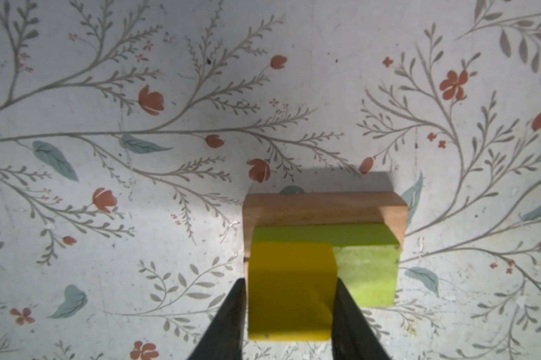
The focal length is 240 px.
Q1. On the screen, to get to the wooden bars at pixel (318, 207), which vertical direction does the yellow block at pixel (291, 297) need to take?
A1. up

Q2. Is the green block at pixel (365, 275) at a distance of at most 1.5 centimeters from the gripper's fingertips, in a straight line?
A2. no

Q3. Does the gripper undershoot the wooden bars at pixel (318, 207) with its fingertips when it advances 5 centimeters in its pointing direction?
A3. no

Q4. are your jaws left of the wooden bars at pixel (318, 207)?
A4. yes

